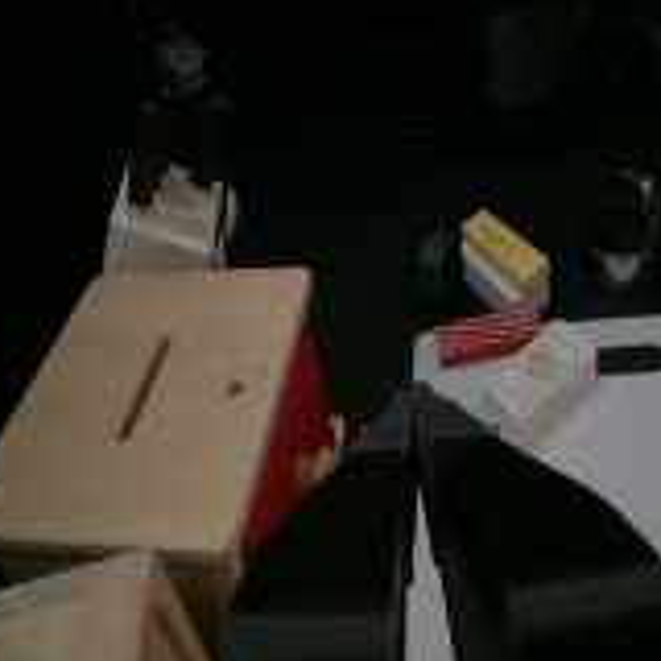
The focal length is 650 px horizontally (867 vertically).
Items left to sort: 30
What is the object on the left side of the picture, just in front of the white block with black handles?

It is a box with a light wooden top that has a slot in it, and a red side.

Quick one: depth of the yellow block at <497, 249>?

Approx. 0.466 m

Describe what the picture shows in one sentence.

A black gripper points over a dark surface holding a wooden-topped box, a white board and several small colorful objects.

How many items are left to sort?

There are 30 items left to sort.

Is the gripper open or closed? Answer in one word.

Closed

